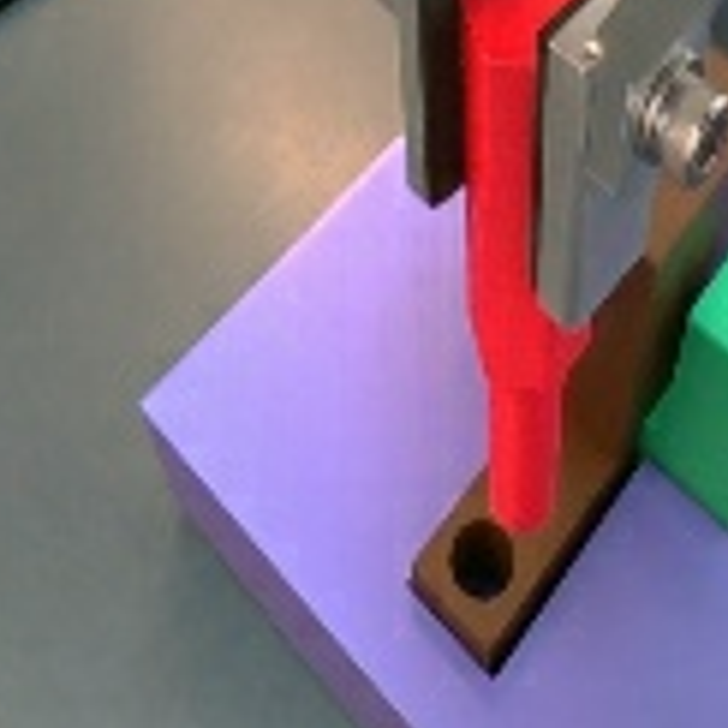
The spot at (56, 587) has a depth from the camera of 13.6in.
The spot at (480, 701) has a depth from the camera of 10.1in.
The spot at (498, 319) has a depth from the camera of 6.6in.
